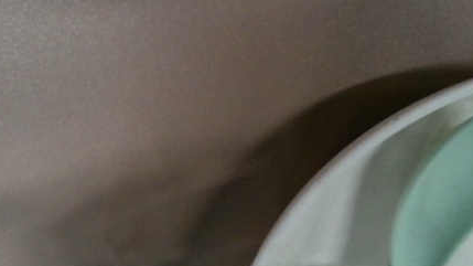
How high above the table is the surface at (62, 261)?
0 cm

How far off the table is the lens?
12 cm

